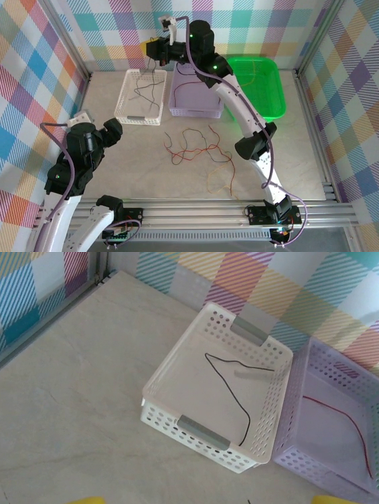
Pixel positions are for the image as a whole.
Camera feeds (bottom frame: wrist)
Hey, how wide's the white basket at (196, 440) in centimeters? 21.2 cm
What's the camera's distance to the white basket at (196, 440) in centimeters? 40.5 cm
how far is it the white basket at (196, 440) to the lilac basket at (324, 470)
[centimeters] 22.4 cm
